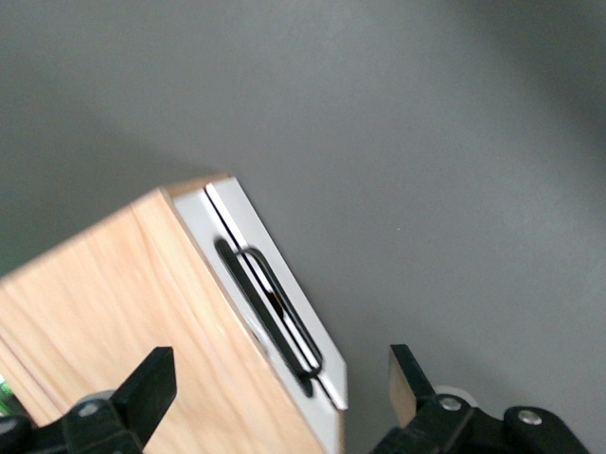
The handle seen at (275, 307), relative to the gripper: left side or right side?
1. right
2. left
2

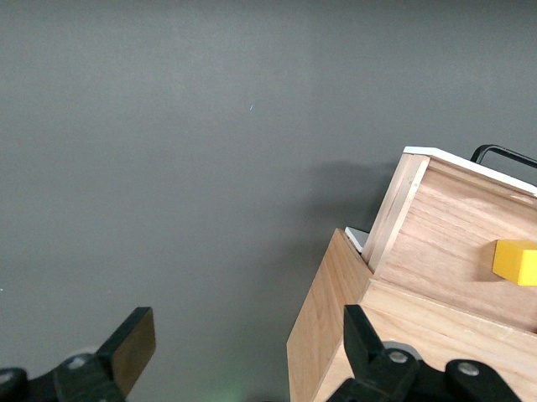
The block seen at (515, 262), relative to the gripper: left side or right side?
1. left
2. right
2

